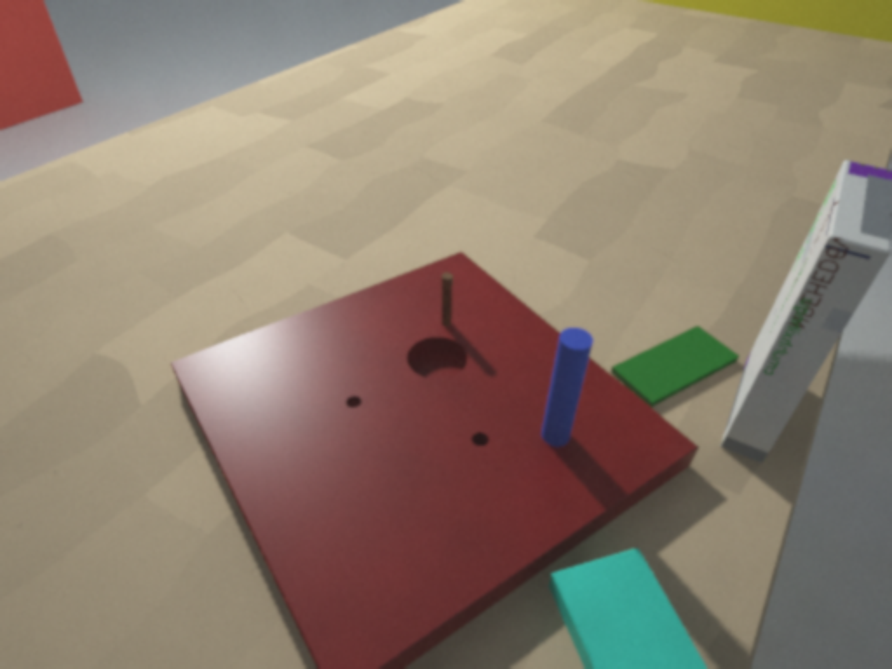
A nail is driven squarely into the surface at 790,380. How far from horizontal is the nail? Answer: ~0°
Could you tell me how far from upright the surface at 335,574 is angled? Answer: ~90°
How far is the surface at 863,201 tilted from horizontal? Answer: ~0°
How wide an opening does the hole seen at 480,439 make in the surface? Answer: ~0.8 cm
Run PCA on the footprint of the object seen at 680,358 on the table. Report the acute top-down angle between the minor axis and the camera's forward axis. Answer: ~31°
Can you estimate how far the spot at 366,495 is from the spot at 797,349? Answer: ~19.4 cm
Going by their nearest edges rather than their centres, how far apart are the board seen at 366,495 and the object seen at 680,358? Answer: ~1.2 cm
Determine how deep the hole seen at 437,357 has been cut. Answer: ~1.2 cm
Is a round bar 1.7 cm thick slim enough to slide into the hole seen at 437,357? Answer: yes
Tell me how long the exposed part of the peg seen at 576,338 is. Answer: ~6.3 cm
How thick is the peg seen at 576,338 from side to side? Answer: ~1.4 cm
